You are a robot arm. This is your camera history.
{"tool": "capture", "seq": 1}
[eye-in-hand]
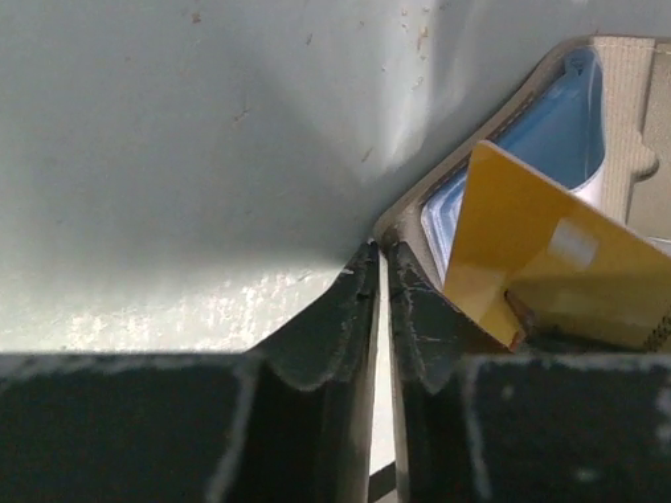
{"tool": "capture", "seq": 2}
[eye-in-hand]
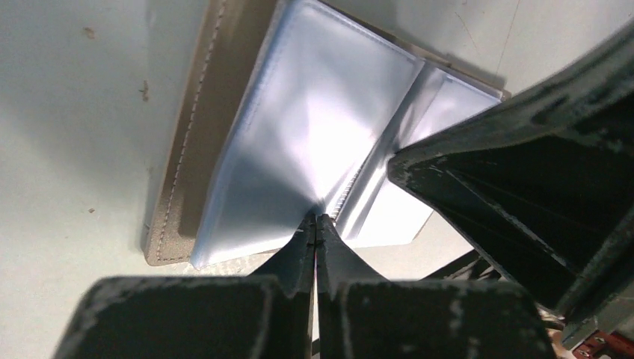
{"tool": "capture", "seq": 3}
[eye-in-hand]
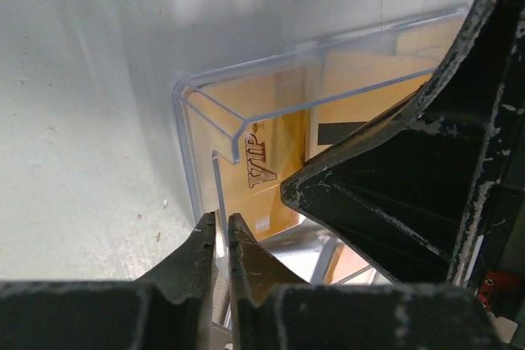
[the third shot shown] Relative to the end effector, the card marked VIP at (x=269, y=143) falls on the right.
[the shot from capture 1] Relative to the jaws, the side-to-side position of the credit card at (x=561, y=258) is 1.5in right.
